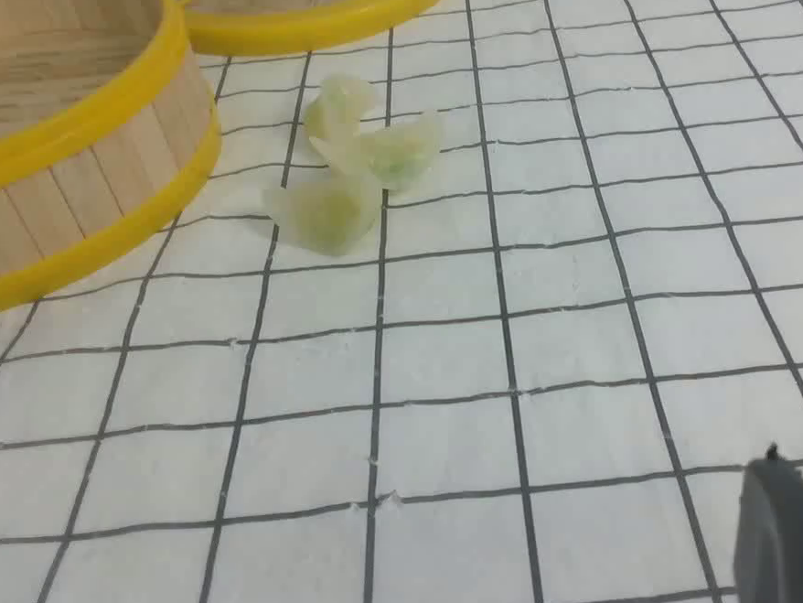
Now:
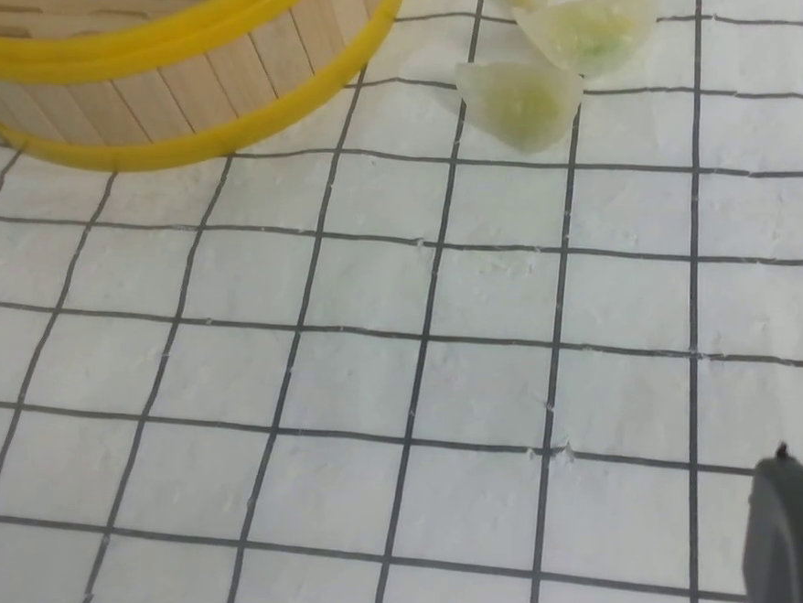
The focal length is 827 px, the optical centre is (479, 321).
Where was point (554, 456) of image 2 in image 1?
[380, 505]
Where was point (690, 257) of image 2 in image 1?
[500, 315]
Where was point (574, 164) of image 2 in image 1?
[384, 259]
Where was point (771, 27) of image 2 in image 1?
[548, 143]
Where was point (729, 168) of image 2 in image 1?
[526, 244]
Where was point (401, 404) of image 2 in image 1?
[212, 487]
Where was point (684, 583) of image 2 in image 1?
[530, 602]
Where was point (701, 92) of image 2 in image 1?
[493, 194]
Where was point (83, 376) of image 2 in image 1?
out of view
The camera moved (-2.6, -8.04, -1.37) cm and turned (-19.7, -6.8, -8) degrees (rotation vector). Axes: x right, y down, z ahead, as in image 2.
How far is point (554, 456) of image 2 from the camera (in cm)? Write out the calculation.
Same point in image 1: (380, 505)
Lens distortion: small
Corrected for the turn = (380, 505) rotated by (19.7, 6.8, 8) degrees = (476, 209)
Parallax in y = 209 - 456 = -247 px
Pixels from centre = 209 - 321 = -112 px
Depth = (focal length * move down - pixels from centre * move ahead) / parallax = (827 * (-8.04) - (-112) * (-1.37)) / (-247) = (-6649.08 - 153.44) / (-247) = -6802.52 / (-247) = 27.5 cm
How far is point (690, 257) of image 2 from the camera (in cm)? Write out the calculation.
Same point in image 1: (500, 315)
Lens distortion: small
Corrected for the turn = (500, 315) rotated by (19.7, 6.8, 8) degrees = (626, 28)
Parallax in y = 28 - 257 = -229 px
Pixels from centre = 28 - 321 = -293 px
Depth = (focal length * move down - pixels from centre * move ahead) / parallax = (827 * (-8.04) - (-293) * (-1.37)) / (-229) = (-6649.08 - 401.41) / (-229) = -7050.49 / (-229) = 30.8 cm
